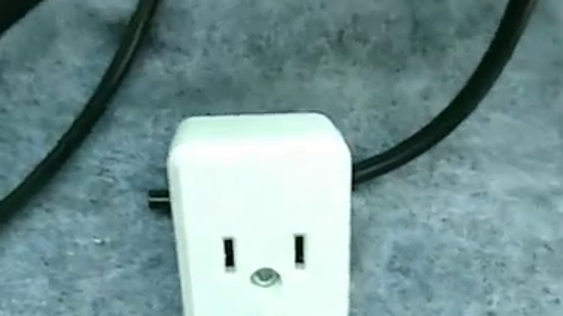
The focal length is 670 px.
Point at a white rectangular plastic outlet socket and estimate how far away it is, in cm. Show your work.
Location: (261, 243)
Opposite edges: (177, 266), (349, 266)
Span in pixels = 349 - 177 = 172 px
Physical span: about 3.0 cm
Distance = focal length * physical span / span in pixels = 670 * 3.0 / 172 = 11.7 cm
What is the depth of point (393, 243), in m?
0.136
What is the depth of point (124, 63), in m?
0.120
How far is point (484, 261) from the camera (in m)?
0.139
